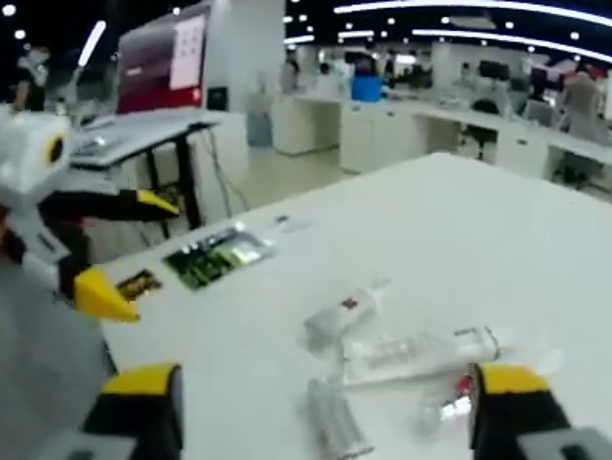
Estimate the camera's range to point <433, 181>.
The distance between the lens and point <433, 181> is 79.9 centimetres.
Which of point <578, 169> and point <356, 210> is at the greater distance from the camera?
From the camera's viewpoint, the farther of point <578, 169> and point <356, 210> is point <578, 169>.
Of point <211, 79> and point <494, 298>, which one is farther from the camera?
From the camera's viewpoint, the farther of point <494, 298> and point <211, 79> is point <211, 79>.
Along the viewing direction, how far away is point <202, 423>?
Point <202, 423> lies at roughly 23.5 centimetres from the camera.
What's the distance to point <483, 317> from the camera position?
Seen from the camera, point <483, 317> lies at a depth of 34.5 centimetres.
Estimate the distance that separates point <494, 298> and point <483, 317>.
In the real scene, point <494, 298> and point <483, 317> are separated by 4.7 centimetres, point to point.
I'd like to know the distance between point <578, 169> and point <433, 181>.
The direct distance between point <578, 169> and point <433, 181> works out to 268.6 centimetres.
